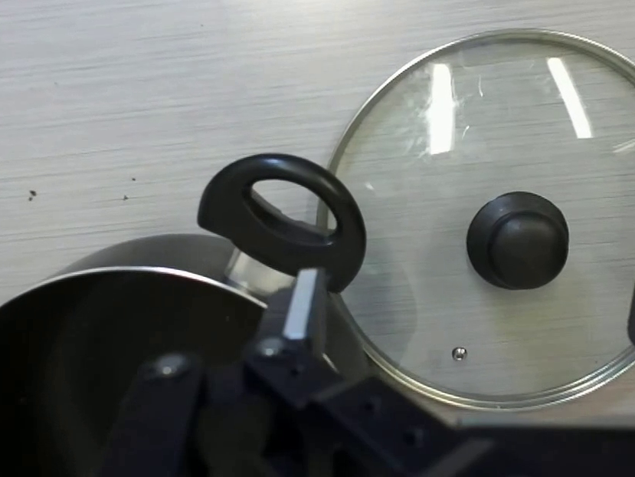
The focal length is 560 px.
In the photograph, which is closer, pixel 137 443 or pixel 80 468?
pixel 137 443

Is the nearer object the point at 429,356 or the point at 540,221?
the point at 540,221

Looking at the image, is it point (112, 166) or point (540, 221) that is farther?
point (112, 166)

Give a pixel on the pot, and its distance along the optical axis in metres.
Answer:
(47, 381), 0.419 metres

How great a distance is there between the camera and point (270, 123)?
373mm

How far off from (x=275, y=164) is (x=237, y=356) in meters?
0.190

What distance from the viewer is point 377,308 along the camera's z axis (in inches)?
15.35

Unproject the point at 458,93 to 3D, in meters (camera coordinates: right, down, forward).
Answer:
(0.090, -0.093, 0.351)

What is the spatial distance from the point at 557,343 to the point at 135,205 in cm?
30.6

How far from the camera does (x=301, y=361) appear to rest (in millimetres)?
112

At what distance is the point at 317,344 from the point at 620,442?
0.063m

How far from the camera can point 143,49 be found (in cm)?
37.3

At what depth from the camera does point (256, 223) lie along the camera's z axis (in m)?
0.276

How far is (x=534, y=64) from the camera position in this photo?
0.340 m

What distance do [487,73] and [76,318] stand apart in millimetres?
321

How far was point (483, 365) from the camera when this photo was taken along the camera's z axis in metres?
0.388

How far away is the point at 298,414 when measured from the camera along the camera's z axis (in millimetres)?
99

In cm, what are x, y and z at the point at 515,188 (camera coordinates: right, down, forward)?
(13.1, -3.3, 35.9)

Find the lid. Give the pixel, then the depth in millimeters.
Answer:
[508,159], 355 millimeters
